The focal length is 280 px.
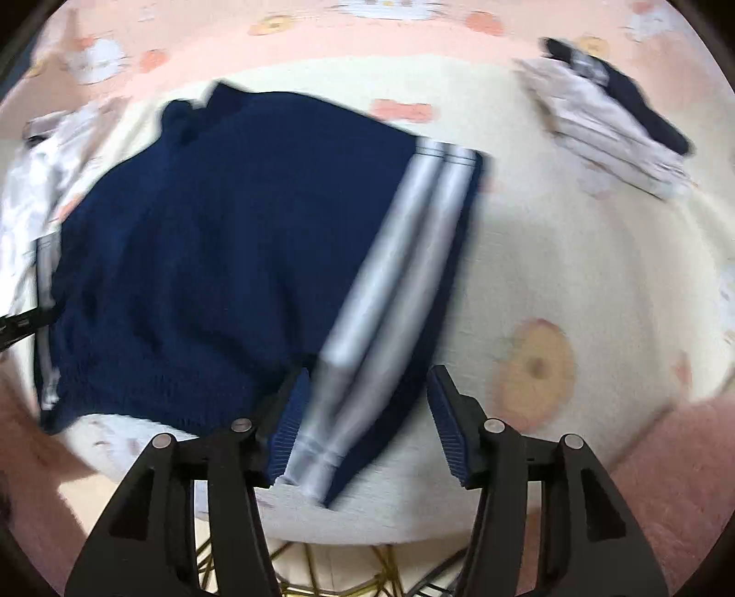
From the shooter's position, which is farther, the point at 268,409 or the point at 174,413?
the point at 174,413

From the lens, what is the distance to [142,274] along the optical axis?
0.124m

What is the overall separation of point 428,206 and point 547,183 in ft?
0.339

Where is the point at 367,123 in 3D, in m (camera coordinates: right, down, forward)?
(0.002, -0.110, 0.147)

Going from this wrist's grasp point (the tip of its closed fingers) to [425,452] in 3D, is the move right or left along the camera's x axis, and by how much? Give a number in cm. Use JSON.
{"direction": "right", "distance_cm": 2.6}

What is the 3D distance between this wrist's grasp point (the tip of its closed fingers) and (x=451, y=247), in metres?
0.077

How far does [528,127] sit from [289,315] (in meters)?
0.236

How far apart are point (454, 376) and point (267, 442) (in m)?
0.084

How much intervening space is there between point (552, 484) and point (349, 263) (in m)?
0.116

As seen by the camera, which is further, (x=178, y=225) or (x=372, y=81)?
(x=372, y=81)

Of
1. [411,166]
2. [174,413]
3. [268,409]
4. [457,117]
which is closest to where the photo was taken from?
[268,409]

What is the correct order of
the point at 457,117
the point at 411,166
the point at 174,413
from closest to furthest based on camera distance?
the point at 174,413
the point at 411,166
the point at 457,117

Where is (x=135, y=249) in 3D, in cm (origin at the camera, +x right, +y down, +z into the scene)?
(-14.0, -3.4, 12.9)

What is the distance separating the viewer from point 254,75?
201 mm

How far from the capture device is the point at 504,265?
0.439 feet

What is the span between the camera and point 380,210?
132 mm

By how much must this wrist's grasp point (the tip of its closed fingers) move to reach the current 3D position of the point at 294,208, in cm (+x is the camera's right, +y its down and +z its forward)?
(-3.6, -8.4, 0.3)

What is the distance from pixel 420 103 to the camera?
17.6cm

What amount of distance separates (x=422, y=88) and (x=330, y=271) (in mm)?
189

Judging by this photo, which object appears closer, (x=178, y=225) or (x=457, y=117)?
(x=178, y=225)

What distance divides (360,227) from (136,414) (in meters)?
0.162

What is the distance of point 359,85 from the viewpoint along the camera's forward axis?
18.6cm

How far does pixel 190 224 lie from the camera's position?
0.132 meters

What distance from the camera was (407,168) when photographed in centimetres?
13.9

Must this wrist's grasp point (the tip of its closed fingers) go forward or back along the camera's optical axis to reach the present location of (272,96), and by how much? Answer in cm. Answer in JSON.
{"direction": "forward", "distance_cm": 2.6}

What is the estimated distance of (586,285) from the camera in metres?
0.130

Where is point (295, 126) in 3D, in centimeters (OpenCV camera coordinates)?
(-4.2, -10.9, 14.4)
